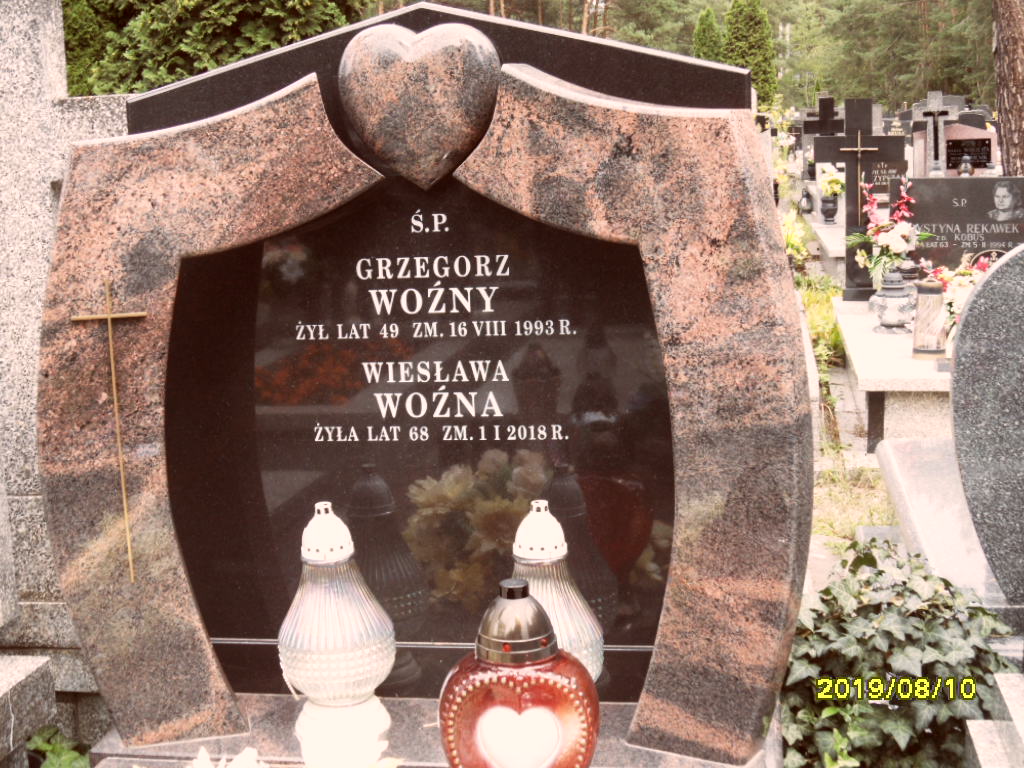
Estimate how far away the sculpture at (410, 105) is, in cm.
204.6
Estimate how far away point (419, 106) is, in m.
2.001
